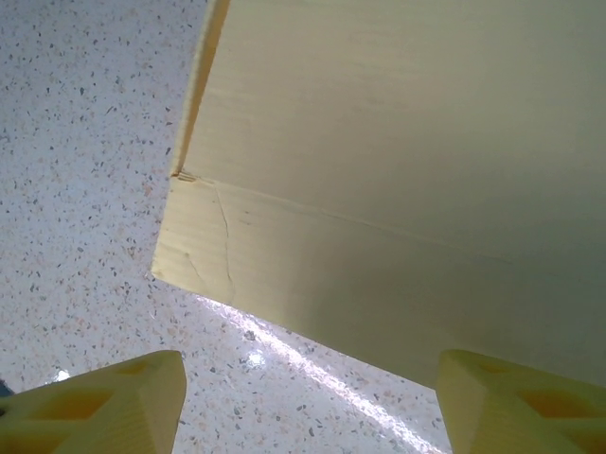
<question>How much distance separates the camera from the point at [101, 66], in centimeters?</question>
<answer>21.0 cm, roughly.</answer>
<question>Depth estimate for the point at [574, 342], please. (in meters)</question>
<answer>Roughly 0.094 m.</answer>
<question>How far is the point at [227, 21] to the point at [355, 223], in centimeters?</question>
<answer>Approximately 8.6 cm.</answer>
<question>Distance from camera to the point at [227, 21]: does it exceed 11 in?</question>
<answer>no</answer>
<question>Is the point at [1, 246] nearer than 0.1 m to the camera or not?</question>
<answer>no</answer>
